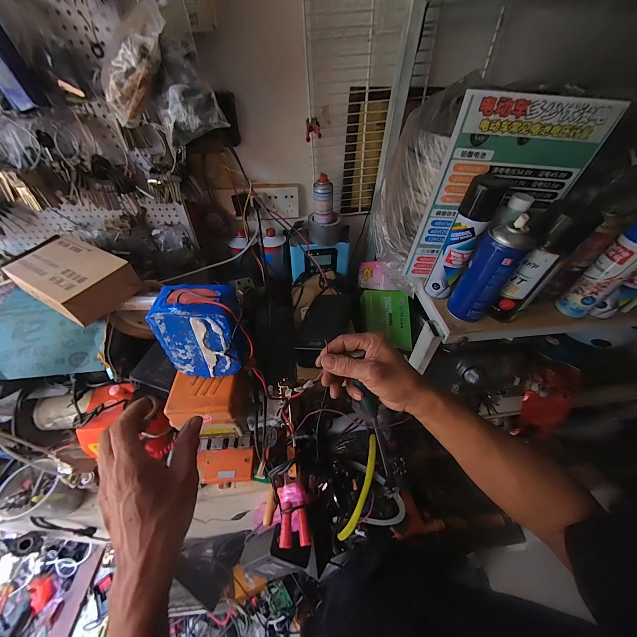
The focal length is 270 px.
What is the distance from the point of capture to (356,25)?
550mm

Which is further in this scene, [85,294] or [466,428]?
[85,294]

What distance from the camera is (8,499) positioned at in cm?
50.9

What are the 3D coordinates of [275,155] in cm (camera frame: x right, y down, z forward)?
(-11.1, -42.0, 69.1)

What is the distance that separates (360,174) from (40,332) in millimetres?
807

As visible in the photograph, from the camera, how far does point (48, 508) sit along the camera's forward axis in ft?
1.776

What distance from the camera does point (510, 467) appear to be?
32.7 centimetres

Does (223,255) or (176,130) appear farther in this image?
(223,255)

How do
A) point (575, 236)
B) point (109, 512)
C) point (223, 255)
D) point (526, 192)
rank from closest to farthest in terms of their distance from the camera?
point (109, 512), point (575, 236), point (526, 192), point (223, 255)

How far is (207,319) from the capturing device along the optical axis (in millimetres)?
374

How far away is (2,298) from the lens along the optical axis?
580 mm

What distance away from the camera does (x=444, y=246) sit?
1.533ft

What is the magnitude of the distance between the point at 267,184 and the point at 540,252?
2.087 feet

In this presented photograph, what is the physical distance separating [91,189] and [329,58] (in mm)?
577

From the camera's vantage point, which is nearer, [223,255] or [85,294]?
[85,294]

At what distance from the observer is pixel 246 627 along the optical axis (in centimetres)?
96.3

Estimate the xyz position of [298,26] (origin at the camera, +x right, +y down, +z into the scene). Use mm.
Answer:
(-37, -550, 508)

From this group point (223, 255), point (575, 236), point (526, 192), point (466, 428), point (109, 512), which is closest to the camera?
point (109, 512)

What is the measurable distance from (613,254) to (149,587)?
0.733 m

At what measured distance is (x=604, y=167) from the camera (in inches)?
19.72

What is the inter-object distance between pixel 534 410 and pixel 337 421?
0.595 m

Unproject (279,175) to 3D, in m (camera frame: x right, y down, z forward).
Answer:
(-0.105, -0.386, 0.727)

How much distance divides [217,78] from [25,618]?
1.996 m
